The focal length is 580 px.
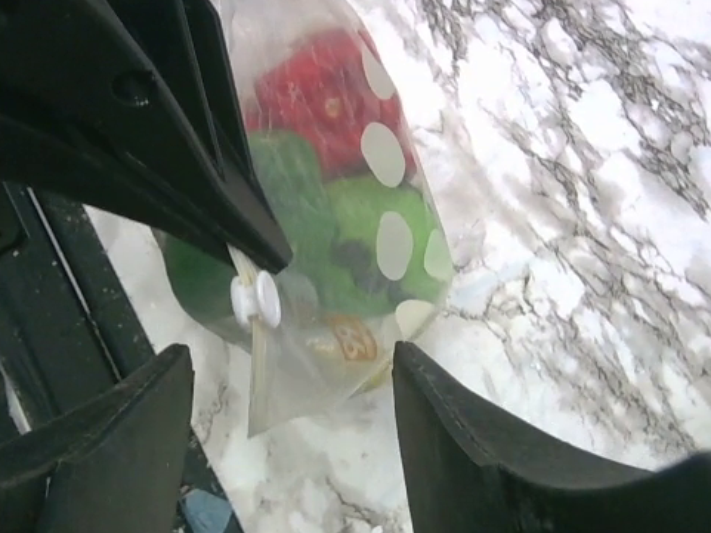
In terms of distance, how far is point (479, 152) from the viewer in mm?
423

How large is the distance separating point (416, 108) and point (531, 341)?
0.184m

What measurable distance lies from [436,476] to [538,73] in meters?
0.407

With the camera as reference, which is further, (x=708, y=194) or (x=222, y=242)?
(x=708, y=194)

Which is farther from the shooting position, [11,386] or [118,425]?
[11,386]

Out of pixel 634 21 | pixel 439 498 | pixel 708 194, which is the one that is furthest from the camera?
pixel 634 21

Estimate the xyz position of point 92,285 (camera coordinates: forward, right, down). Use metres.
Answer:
(0.388, -0.182, 0.013)

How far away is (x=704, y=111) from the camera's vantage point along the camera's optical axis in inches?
17.35

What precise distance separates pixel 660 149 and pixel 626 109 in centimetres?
3.8

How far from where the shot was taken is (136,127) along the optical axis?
4.66 inches

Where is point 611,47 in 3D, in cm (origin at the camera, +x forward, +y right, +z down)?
(45.0, 19.1, -16.4)

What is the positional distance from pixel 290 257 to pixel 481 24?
34.9 cm

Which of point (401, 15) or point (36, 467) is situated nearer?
point (36, 467)

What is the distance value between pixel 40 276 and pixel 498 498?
1.302 feet

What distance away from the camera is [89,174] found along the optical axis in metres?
0.123

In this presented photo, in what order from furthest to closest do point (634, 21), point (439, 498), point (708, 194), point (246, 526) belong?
point (634, 21)
point (708, 194)
point (246, 526)
point (439, 498)

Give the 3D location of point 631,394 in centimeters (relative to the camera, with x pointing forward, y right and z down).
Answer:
(38.7, 18.0, 8.4)

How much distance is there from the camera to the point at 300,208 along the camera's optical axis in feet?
0.645

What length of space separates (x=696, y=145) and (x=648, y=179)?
0.153 ft

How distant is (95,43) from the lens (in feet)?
0.320

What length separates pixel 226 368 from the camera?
1.237 ft

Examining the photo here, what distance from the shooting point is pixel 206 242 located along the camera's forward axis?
15.2cm

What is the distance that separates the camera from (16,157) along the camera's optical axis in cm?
11.1
